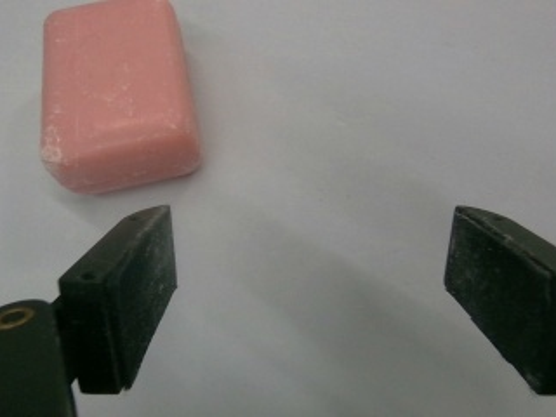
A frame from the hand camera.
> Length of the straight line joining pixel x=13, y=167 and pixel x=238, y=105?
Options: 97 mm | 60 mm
97 mm
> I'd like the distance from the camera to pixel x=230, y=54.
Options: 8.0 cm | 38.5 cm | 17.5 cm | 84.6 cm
17.5 cm
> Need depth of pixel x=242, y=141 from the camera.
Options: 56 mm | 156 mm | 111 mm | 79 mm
156 mm
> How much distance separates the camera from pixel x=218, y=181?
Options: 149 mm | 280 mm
149 mm
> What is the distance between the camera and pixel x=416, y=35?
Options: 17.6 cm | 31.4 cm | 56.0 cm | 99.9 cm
17.6 cm
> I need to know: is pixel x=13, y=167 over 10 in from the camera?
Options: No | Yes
No
